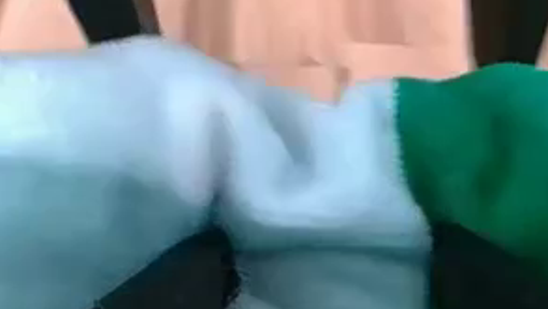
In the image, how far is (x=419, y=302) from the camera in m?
0.101

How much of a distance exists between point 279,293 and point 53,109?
0.156 feet

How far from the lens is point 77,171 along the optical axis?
0.320 ft

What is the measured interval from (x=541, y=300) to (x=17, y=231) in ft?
0.255

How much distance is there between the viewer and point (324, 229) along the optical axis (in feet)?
0.323

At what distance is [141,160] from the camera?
9.8 centimetres

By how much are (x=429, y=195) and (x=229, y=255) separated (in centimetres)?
3.5

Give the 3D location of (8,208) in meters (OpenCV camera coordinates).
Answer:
(-0.042, 0.009, 0.097)

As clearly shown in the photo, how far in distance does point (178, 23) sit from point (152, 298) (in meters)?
0.148

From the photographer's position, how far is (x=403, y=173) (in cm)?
10.4

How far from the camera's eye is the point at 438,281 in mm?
102

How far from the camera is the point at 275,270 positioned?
3.99 inches

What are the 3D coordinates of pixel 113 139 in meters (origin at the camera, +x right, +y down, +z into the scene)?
(-0.026, -0.002, 0.098)

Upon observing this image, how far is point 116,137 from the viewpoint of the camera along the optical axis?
0.098 m

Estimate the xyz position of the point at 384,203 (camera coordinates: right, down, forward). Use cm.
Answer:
(1.8, 0.8, 10.0)

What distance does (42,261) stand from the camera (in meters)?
0.096

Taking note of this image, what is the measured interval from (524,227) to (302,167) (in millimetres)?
38
